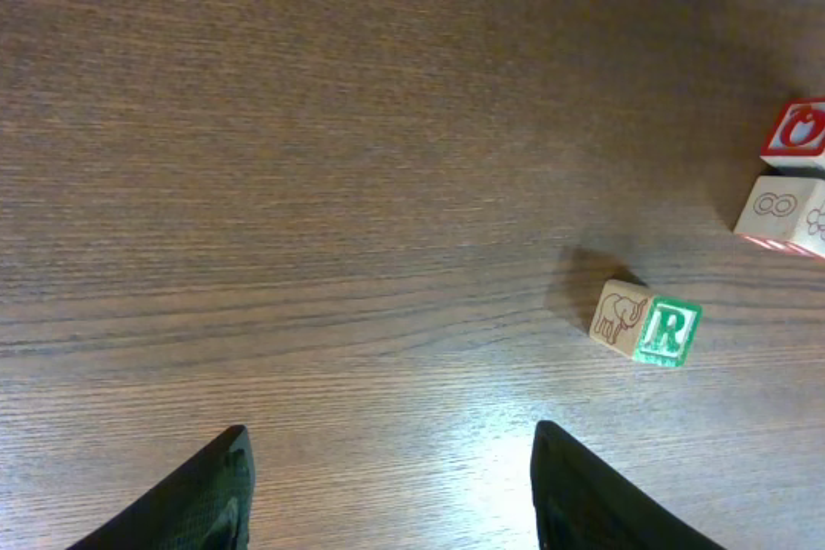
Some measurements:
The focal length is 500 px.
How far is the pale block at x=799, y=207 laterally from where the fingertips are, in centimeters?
right 18.6

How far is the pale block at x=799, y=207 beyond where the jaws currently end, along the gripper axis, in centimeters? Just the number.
14.6

